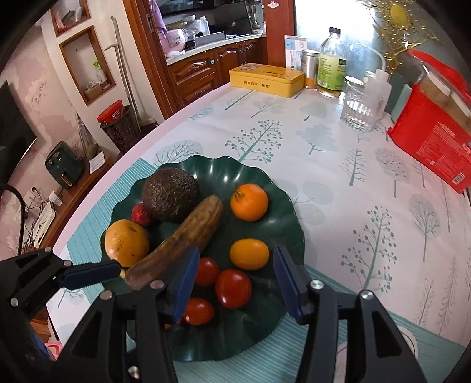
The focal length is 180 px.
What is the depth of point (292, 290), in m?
0.078
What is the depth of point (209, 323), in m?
0.145
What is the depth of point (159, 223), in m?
0.213
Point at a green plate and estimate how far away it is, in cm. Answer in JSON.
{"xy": [232, 331], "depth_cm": 13.3}
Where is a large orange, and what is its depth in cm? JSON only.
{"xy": [126, 241], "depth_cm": 15.4}
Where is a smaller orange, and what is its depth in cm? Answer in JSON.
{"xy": [249, 200], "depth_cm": 18.0}
